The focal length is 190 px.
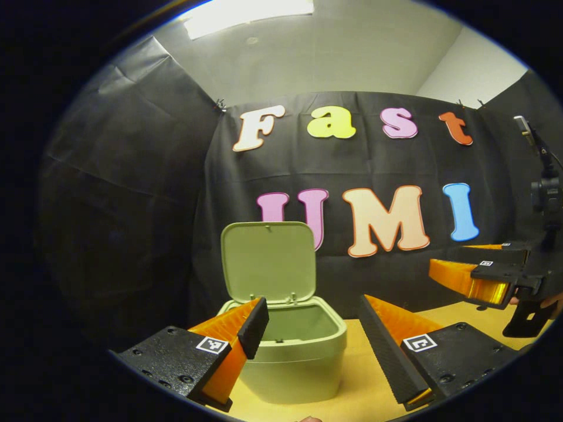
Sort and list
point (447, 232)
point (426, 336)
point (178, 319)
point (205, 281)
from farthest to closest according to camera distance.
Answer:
point (205, 281)
point (178, 319)
point (447, 232)
point (426, 336)

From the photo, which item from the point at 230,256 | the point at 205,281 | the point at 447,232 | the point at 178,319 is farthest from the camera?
the point at 205,281

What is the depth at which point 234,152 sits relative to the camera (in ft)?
2.954

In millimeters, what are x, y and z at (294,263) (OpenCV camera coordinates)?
(24, 125, 379)

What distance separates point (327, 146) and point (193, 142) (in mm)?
639

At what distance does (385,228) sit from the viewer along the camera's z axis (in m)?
0.637

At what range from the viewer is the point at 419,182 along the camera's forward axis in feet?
2.008

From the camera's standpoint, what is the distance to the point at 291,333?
0.362 metres

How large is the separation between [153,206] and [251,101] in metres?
0.869

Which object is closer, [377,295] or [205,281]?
[377,295]

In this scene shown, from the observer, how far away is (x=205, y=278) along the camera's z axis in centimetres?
83.9

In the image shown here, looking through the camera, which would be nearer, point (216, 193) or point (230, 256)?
point (230, 256)

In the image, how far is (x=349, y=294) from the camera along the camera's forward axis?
67.0cm

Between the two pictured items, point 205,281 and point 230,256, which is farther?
point 205,281

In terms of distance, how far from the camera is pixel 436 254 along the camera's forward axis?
21.69 inches

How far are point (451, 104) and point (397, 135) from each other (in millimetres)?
568

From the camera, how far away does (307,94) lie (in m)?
0.863

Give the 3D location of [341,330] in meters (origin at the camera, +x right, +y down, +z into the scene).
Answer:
(0.079, 0.202, 0.215)

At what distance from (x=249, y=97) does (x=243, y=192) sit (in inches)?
76.60

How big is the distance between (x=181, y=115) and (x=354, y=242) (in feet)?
3.208

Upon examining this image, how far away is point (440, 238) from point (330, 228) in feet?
1.562

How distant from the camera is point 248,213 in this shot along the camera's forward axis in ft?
2.755

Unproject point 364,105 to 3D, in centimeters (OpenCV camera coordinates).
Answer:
(39.8, -63.2, 75.6)
